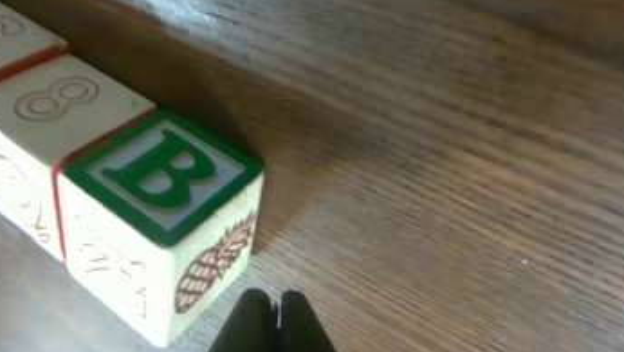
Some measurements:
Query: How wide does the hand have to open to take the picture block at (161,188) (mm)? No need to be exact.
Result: Approximately 40 millimeters.
